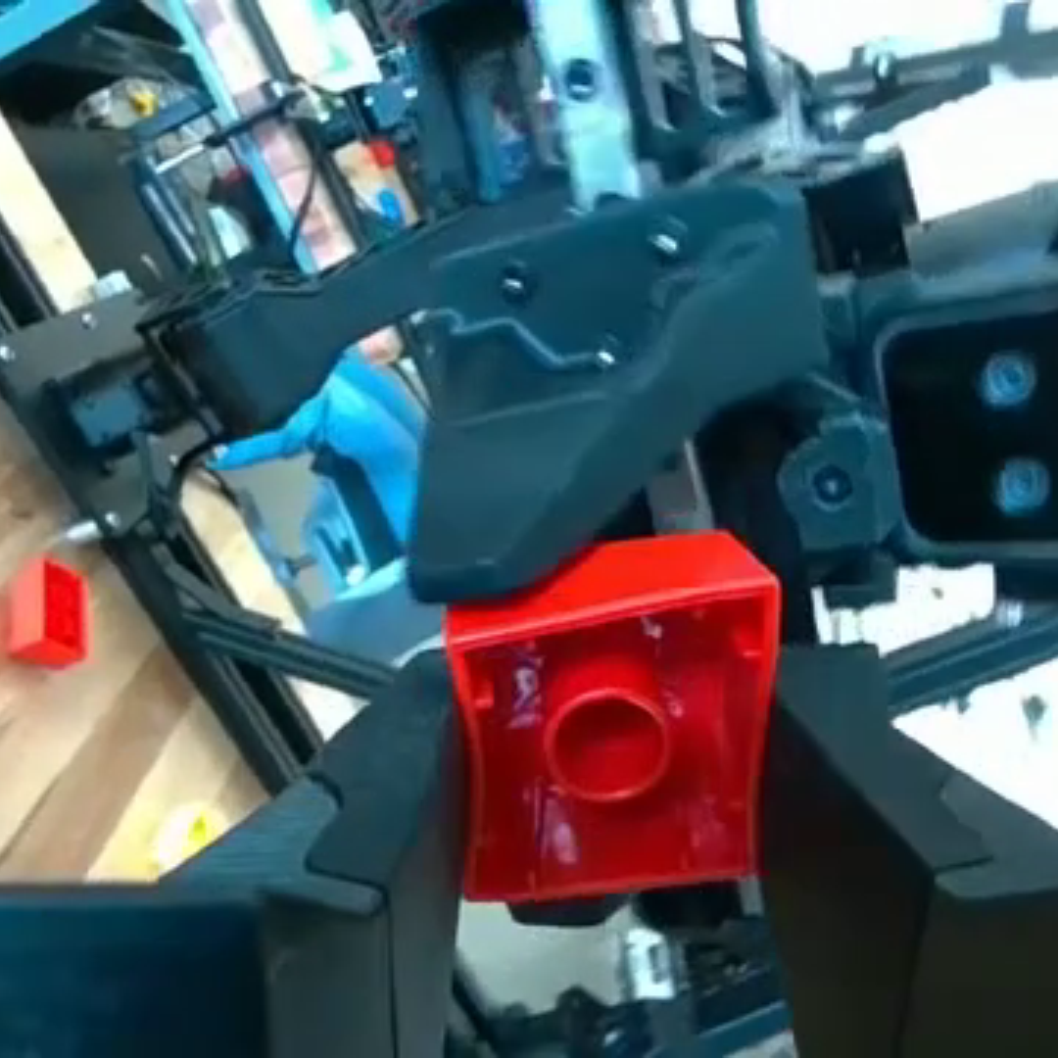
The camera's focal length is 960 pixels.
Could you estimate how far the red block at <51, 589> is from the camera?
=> 18.8 in.
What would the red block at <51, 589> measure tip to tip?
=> 2.1 in.
